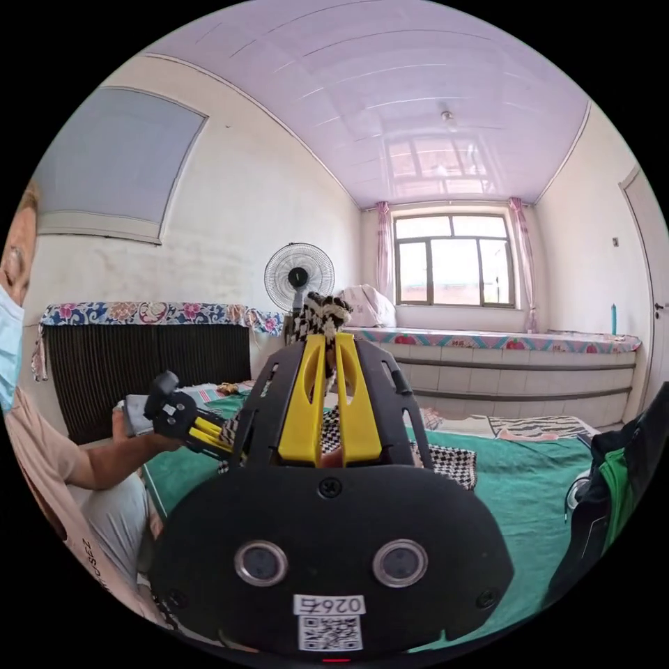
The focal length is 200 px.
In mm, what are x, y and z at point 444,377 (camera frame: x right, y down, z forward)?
(848, 270, 1406)

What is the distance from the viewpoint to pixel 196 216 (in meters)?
1.076

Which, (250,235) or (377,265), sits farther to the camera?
(377,265)

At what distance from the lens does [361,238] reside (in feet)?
11.539

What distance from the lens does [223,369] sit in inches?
51.63

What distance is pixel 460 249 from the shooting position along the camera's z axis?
2895 mm

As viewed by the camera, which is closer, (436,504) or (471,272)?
(436,504)

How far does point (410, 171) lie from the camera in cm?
227.9

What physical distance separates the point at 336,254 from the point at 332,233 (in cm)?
33.7

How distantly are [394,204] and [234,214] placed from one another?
317.8 centimetres

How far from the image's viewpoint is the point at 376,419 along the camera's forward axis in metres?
0.071

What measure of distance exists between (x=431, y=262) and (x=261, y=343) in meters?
3.146

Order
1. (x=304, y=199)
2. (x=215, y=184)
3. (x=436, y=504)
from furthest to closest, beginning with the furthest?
(x=304, y=199), (x=215, y=184), (x=436, y=504)

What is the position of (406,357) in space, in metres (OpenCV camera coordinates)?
(0.565, 0.120, 1.530)

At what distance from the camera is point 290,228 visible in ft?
6.427

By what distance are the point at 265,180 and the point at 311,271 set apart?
1313mm

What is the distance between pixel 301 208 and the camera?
2.070 m

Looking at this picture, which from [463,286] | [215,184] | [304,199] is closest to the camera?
[215,184]

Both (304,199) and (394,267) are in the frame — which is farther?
(394,267)

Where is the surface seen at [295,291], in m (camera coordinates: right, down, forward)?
(-0.295, -0.370, 1.380)

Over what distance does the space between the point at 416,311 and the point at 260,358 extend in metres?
2.707

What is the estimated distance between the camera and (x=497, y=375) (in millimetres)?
1201

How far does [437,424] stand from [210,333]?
4.858 ft
